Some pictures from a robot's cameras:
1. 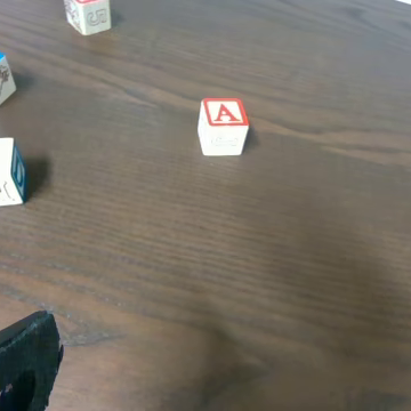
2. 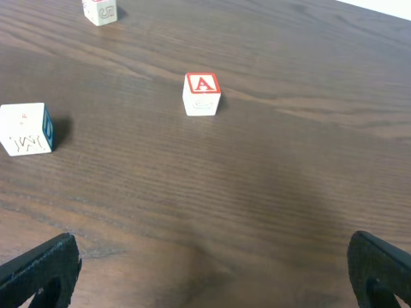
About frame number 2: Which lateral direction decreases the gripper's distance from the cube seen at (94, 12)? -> left
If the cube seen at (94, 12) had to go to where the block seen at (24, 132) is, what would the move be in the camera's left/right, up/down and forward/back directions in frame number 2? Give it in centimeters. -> 0.0cm to the left, 15.1cm down and 12.4cm back
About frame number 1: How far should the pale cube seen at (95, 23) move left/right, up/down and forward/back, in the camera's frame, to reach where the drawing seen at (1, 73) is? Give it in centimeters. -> 3.8cm to the left, 7.3cm down and 7.6cm back
